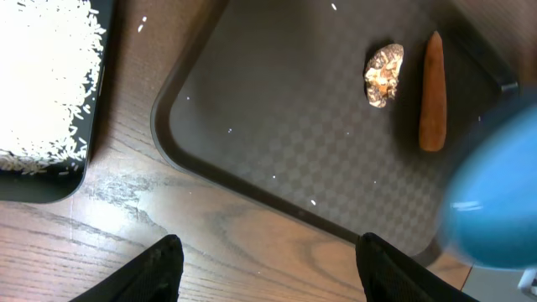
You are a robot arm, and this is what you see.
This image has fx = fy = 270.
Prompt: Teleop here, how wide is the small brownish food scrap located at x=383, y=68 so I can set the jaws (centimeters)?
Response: 3.4

